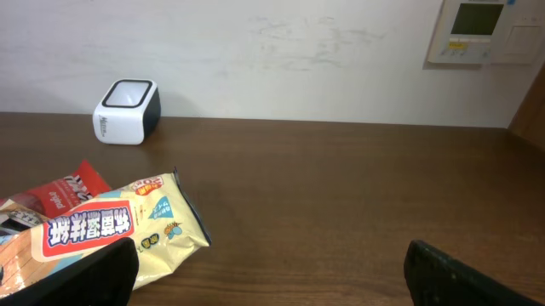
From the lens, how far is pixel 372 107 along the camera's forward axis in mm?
618

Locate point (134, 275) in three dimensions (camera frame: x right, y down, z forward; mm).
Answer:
(-47, 43, 95)

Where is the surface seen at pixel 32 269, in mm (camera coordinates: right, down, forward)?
(-181, 90, 208)

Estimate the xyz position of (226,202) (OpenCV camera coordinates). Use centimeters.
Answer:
(-5.8, 6.8, 37.2)

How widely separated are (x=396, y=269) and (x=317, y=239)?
0.087m

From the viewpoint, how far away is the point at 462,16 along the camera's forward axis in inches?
20.77

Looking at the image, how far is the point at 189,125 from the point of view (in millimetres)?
583

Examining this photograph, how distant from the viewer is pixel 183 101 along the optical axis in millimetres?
607

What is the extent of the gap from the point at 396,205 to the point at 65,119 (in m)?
0.663

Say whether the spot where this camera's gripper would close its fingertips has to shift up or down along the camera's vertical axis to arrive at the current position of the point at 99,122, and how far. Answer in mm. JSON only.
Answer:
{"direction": "up", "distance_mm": 86}

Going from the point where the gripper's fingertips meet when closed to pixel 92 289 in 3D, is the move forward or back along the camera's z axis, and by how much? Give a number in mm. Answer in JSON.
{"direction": "back", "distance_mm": 23}

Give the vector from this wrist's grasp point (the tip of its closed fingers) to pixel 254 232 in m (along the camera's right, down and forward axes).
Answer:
(-0.019, 0.061, 0.233)

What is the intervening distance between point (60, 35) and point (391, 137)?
2.283 feet

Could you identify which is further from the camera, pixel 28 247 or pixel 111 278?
pixel 28 247

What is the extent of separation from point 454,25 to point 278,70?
0.355 meters

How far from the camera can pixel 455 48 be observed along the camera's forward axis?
555mm

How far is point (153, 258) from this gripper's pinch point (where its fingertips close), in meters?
0.214

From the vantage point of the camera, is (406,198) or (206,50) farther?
(206,50)

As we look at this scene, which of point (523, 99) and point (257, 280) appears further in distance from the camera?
point (523, 99)

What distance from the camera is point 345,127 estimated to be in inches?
23.91

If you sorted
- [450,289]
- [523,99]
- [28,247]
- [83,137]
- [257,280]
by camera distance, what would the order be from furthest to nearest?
[523,99]
[83,137]
[257,280]
[28,247]
[450,289]

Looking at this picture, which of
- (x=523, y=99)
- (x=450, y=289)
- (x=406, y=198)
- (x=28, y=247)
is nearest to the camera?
(x=450, y=289)

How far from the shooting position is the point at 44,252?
8.64 inches

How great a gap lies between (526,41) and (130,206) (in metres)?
0.765

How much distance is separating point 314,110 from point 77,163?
1.516 ft

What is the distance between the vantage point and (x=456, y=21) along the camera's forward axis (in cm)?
53.2

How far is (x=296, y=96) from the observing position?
0.604m
